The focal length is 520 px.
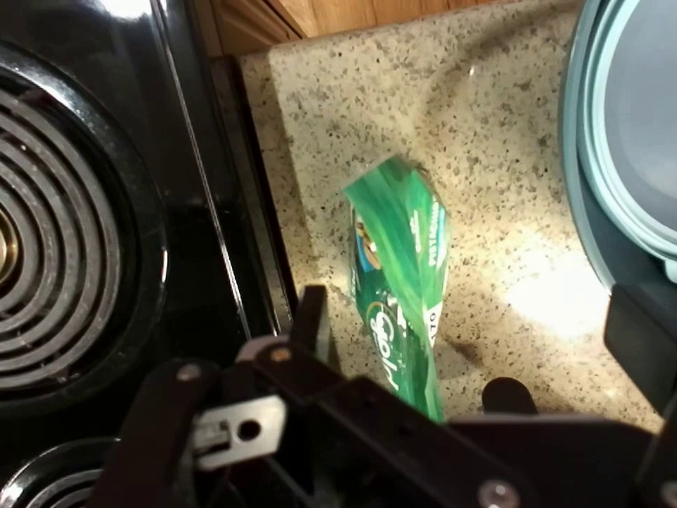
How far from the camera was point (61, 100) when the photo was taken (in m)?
0.286

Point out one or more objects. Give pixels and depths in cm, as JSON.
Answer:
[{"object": "coil burner", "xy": [60, 233], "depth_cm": 30.1}]

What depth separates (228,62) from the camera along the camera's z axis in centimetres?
31.9

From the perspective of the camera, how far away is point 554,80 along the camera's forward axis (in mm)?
324

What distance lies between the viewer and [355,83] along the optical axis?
330mm

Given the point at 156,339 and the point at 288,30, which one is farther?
the point at 288,30

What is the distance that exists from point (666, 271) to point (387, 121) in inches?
7.71

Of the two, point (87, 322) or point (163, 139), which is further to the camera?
point (87, 322)

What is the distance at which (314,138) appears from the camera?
340 millimetres

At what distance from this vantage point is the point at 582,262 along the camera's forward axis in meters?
0.355

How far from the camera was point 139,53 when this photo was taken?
27.9 cm

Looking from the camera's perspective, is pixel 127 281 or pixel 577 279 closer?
pixel 127 281

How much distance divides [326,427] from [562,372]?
0.338 m

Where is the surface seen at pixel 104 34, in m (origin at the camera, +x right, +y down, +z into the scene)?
(-0.121, -0.114, 0.279)

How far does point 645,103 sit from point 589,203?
7.7cm

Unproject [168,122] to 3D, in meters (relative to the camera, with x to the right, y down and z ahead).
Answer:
(-0.092, -0.071, 0.287)

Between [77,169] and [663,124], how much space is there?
0.346 metres

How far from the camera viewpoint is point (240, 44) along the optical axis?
0.354 meters
